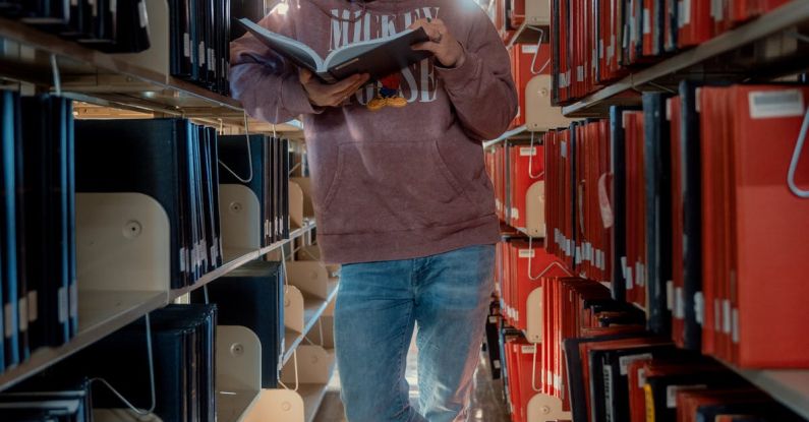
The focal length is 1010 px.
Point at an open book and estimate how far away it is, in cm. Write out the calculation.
Position in the image: (347, 55)
Opposite edges: (239, 22), (426, 57)
Size in the image = sqrt((426 - 239)^2 + (57 - 22)^2) = 190 px
True size: about 34.7 cm
Distance from the camera = focal length * true size / size in the image = 1010 * 34.7 / 190 = 184.5 cm
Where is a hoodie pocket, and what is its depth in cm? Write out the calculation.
Position in the image: (394, 189)
Opposite edges: (327, 193), (463, 189)
Size in the image = sqrt((463 - 327)^2 + (193 - 189)^2) = 136 px
True size: about 27.3 cm
Distance from the camera = focal length * true size / size in the image = 1010 * 27.3 / 136 = 202.7 cm
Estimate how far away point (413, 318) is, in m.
2.077
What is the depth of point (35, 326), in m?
1.396
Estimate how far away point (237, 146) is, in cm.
251.5
